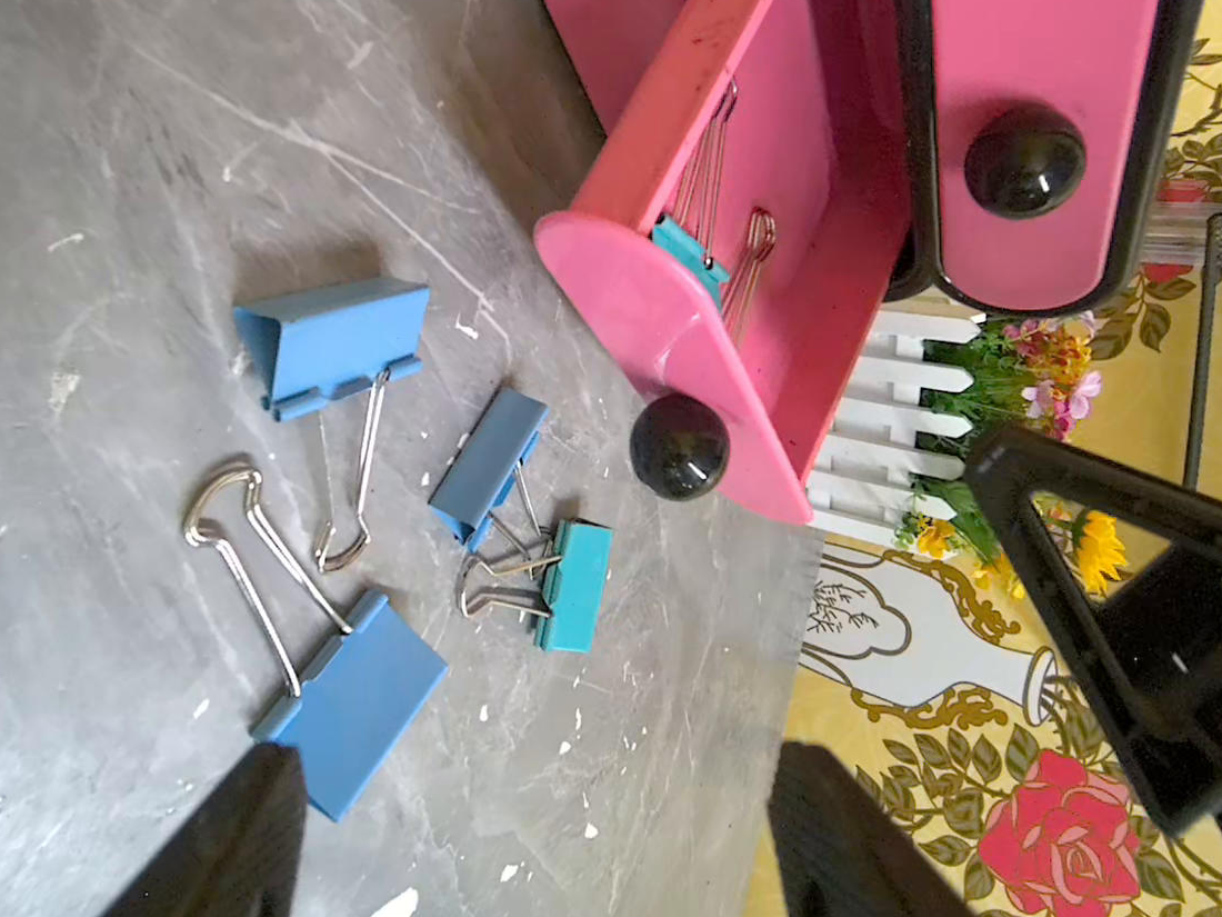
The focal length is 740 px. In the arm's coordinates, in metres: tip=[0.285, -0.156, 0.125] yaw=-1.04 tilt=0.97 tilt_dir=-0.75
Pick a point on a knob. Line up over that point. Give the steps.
Knob: pixel (680, 437)
Spot straight below the gripper: (81, 536)
Offset right in the image ≈ 0.128 m
Offset up in the image ≈ 0.003 m
Image right, in the arm's axes = (cos(yaw), sin(yaw)) = (cos(-1.04), sin(-1.04)) = (0.506, -0.862)
Image up, in the arm's axes = (-sin(yaw), cos(yaw)) = (0.862, 0.506)
Move = offset right × image right + offset up × image up = 0.128 × (0.506, -0.862) + 0.003 × (0.862, 0.506) = (0.067, -0.109) m
Target = tip + move = (0.285, -0.156) + (0.067, -0.109) = (0.352, -0.265) m
Length of the move = √(0.067² + (-0.109)²) = 0.128 m
Lined up already (within 0.02 m)? 0.128 ≥ 0.02, so no
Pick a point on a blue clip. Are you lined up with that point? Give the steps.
Blue clip: pixel (324, 340)
Spot straight below the gripper: (81, 536)
Offset right in the image ≈ 0.054 m
Offset up in the image ≈ 0.035 m
Image right, in the arm's axes = (cos(yaw), sin(yaw)) = (cos(-1.04), sin(-1.04)) = (0.506, -0.862)
Image up, in the arm's axes = (-sin(yaw), cos(yaw)) = (0.862, 0.506)
Move = offset right × image right + offset up × image up = 0.054 × (0.506, -0.862) + 0.035 × (0.862, 0.506) = (0.057, -0.029) m
Target = tip + move = (0.285, -0.156) + (0.057, -0.029) = (0.342, -0.185) m
Length of the move = √(0.057² + (-0.029)²) = 0.064 m
Lined up (within 0.02 m)? 0.064 ≥ 0.02, so no
